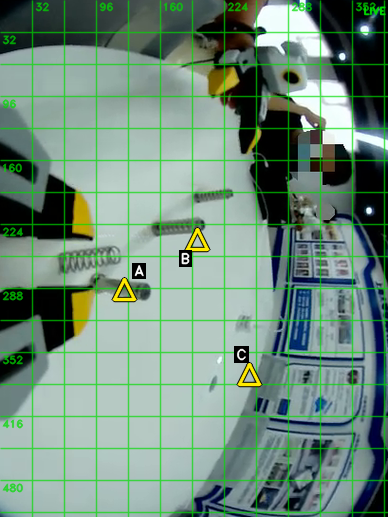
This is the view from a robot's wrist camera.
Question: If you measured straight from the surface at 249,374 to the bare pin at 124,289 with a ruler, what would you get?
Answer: 77 centimeters

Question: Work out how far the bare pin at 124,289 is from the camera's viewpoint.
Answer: 13 centimeters

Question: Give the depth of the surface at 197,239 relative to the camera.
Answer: 30 centimeters

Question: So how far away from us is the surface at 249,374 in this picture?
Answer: 69 centimeters

